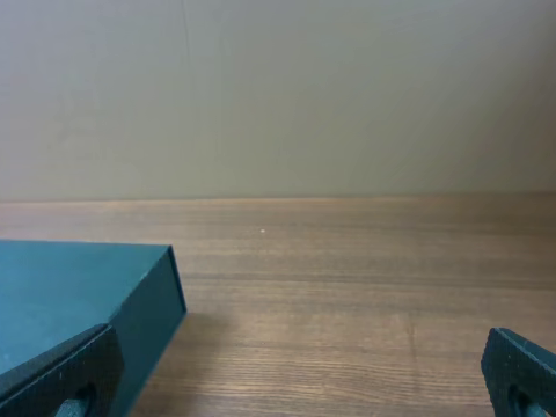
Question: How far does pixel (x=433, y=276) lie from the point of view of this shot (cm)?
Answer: 41.3 cm.

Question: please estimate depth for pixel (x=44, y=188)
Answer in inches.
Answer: 27.7 in.

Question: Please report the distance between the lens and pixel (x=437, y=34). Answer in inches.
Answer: 20.0 in.

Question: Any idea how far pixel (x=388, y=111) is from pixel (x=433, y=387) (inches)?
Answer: 15.8 in.

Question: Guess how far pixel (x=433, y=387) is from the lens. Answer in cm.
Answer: 28.9 cm.

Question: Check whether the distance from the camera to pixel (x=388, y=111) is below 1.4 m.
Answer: Yep.

